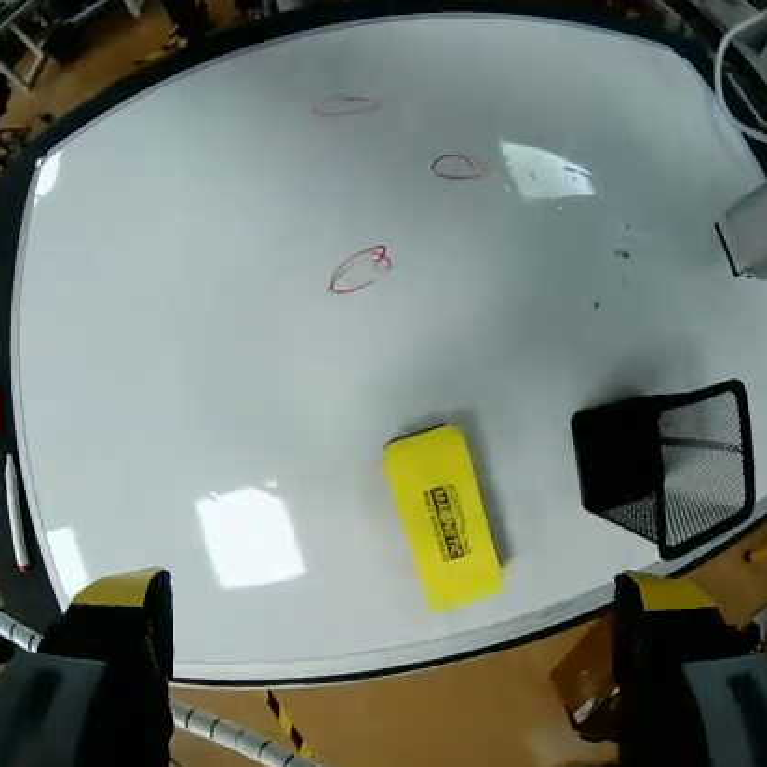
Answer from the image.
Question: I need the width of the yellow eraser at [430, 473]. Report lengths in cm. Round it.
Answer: 5 cm.

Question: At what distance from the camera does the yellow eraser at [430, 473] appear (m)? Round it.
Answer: 0.22 m.

